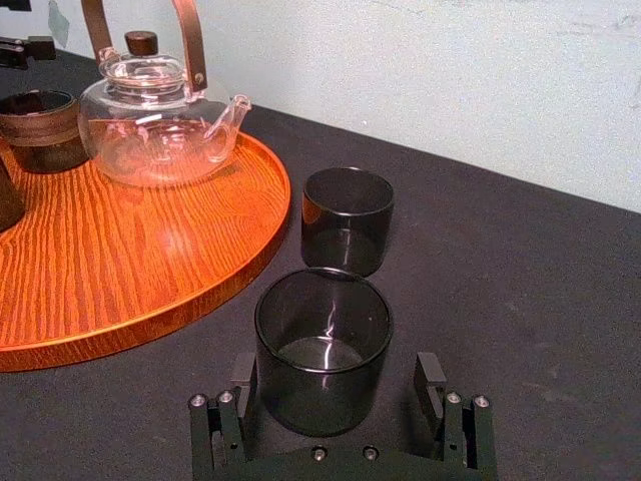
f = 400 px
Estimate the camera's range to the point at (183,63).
348 millimeters.

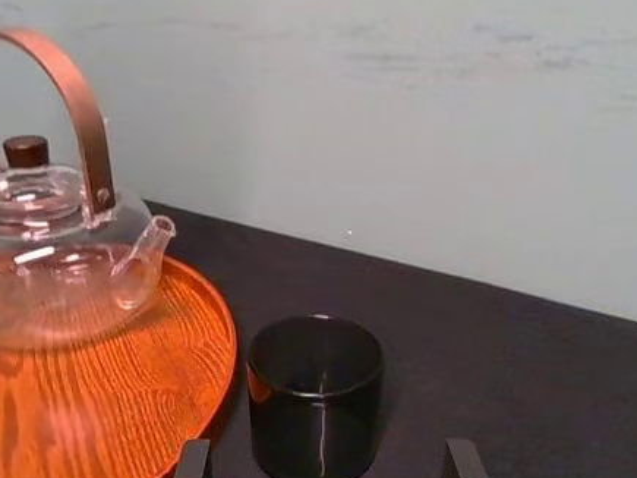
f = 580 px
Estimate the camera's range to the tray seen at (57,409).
310 millimeters.

